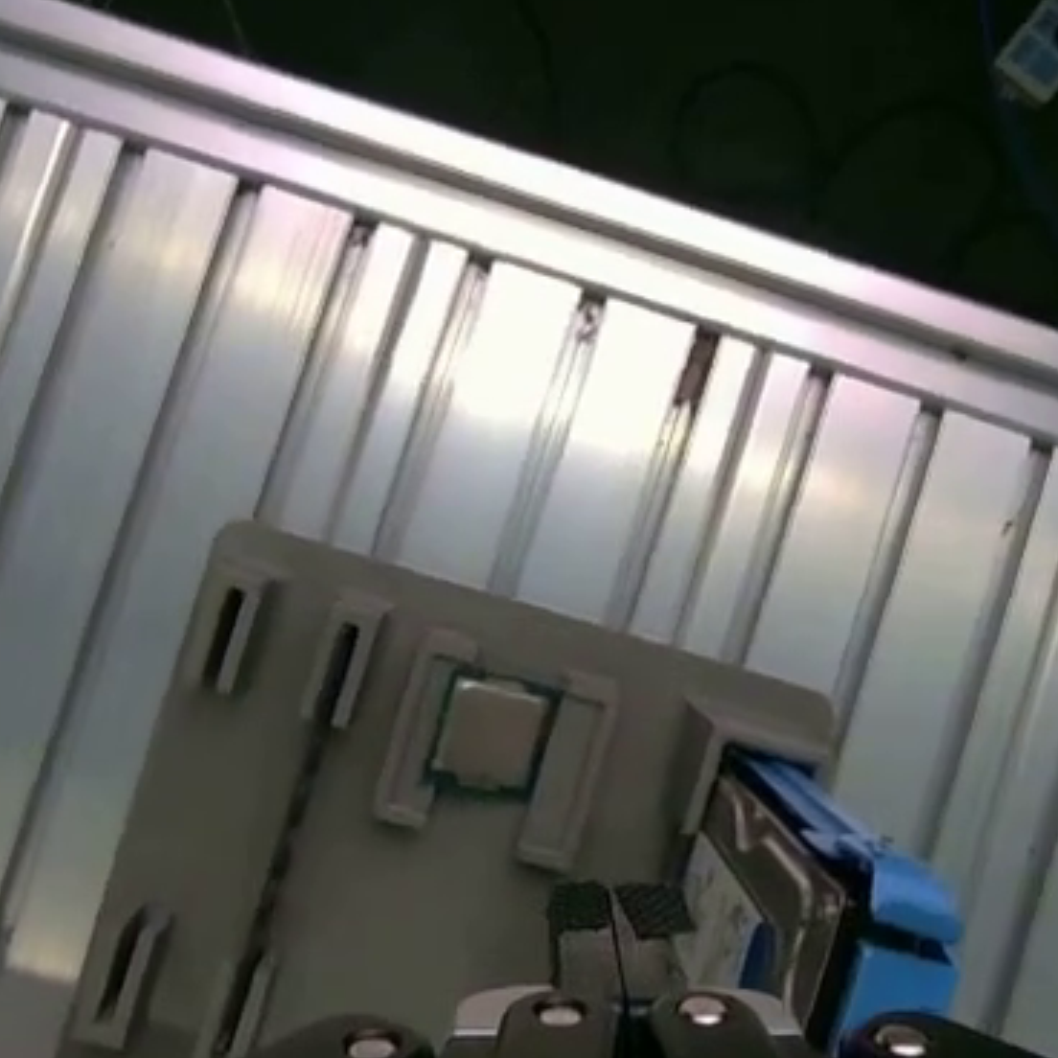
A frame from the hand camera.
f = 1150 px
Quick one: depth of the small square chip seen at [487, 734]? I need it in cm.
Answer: 35.5 cm
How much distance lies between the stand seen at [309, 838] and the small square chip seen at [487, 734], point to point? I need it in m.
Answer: 0.067 m
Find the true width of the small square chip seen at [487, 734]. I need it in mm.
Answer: 30 mm
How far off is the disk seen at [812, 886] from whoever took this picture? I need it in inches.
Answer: 9.3 in
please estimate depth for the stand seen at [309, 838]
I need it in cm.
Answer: 36.1 cm
